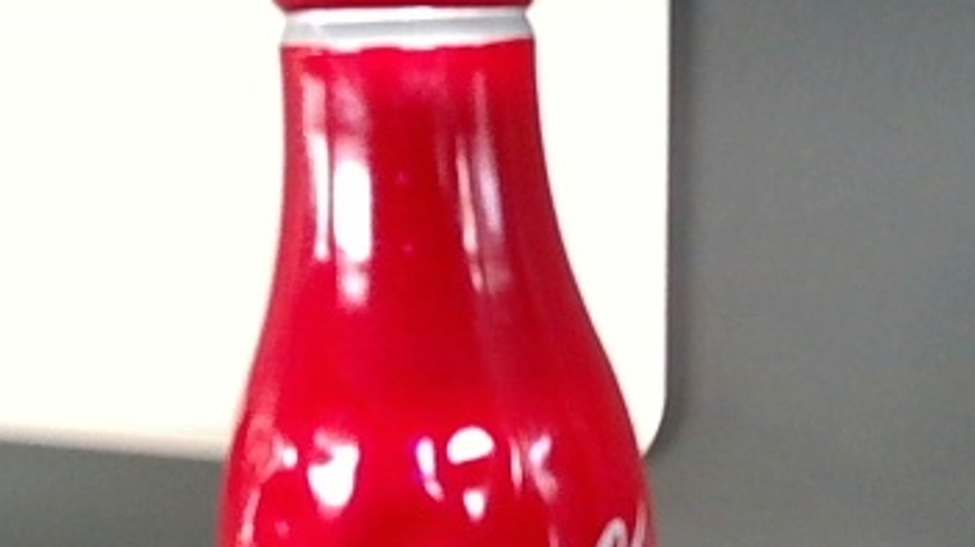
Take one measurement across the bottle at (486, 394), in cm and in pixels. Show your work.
Real size: about 4.1 cm
Opposite edges: (245, 394), (618, 394)
Size in pixels = 618 - 245 = 373 px
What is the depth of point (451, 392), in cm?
10.7
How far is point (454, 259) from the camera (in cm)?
10.8
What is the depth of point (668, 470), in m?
0.392
